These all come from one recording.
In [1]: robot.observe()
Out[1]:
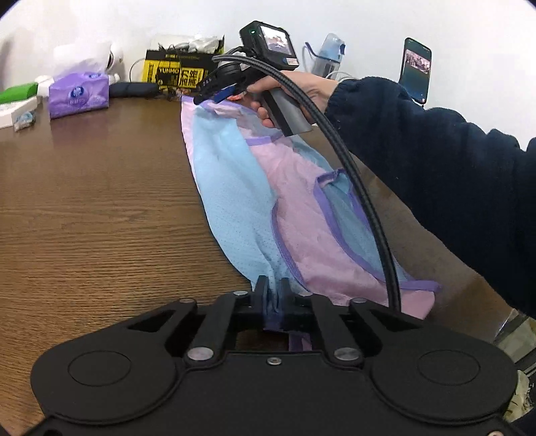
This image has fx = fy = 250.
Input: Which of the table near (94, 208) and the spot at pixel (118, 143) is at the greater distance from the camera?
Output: spot at pixel (118, 143)
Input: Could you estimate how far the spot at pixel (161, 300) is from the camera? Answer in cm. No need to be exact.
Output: 15
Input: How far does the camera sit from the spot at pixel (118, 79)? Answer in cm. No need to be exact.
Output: 49
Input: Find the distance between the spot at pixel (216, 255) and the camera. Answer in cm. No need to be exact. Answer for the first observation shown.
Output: 19
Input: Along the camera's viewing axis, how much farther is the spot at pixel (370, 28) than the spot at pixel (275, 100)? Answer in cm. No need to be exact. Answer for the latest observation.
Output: 27
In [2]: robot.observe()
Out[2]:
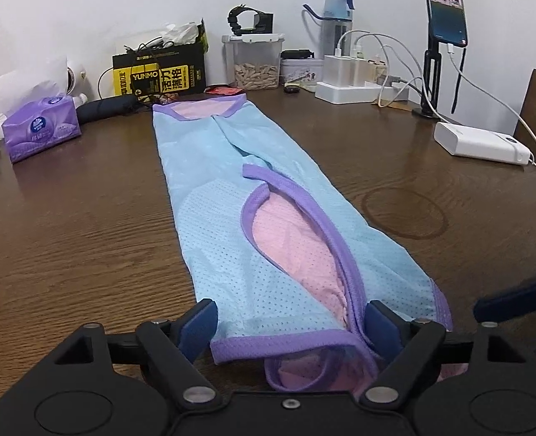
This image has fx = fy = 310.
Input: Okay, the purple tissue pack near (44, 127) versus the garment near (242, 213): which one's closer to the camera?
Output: garment
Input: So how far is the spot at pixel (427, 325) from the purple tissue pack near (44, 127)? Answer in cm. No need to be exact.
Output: 54
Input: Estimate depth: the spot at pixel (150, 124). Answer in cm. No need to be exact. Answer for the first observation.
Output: 36
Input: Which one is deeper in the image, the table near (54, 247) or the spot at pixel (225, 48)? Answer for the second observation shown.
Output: spot at pixel (225, 48)
